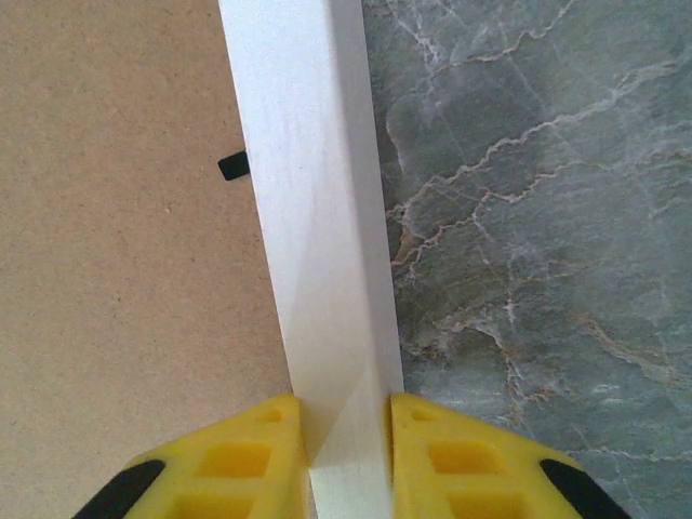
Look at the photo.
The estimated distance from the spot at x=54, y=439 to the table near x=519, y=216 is 173 mm.
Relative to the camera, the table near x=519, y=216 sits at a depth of 89 mm.
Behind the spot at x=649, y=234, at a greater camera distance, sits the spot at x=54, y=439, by 67 mm.
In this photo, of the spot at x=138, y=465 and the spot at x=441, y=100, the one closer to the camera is the spot at x=138, y=465.
